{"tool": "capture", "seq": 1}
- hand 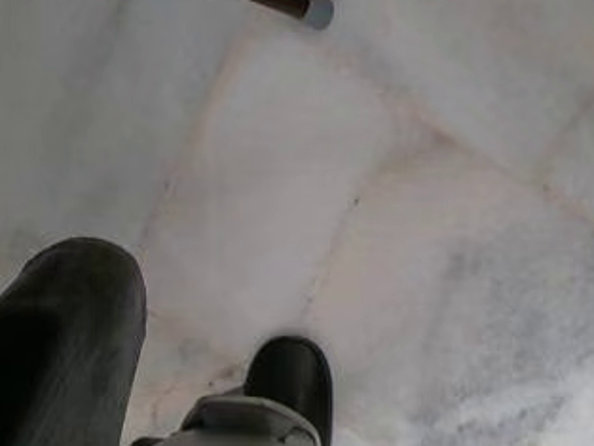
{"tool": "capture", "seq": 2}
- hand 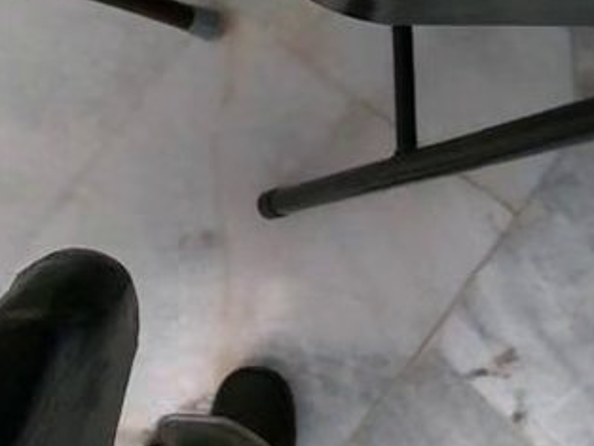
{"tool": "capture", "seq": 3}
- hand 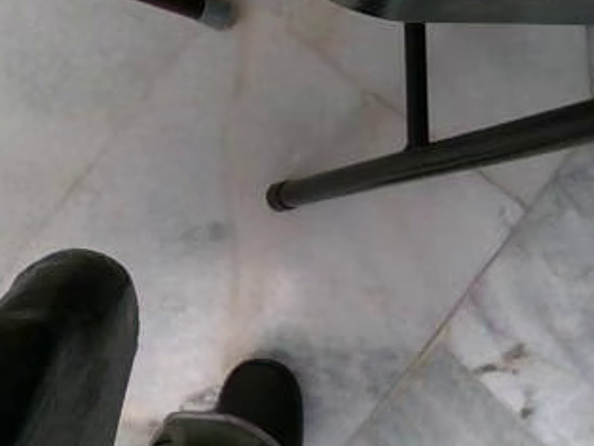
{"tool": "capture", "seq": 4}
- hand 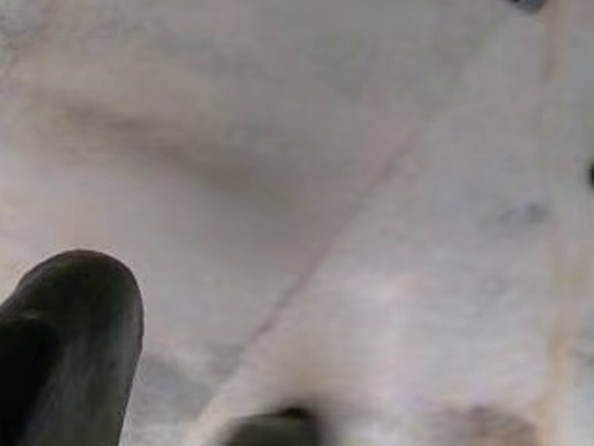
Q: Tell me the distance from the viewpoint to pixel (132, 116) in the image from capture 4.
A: about 649 mm
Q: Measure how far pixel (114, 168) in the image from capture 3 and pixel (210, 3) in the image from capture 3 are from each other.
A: about 155 mm
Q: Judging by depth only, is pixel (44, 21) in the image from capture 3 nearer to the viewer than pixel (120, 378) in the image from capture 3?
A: no
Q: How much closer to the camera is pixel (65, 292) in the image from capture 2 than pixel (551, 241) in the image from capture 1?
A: 531 mm
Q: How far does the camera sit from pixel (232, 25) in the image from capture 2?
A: about 649 mm
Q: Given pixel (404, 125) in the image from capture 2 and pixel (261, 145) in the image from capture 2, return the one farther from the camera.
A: pixel (261, 145) in the image from capture 2
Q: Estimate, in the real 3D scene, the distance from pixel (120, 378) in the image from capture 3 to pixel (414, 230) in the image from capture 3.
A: about 544 mm
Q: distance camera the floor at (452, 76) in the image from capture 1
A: about 630 mm
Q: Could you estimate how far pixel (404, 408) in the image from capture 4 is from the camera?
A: about 614 mm
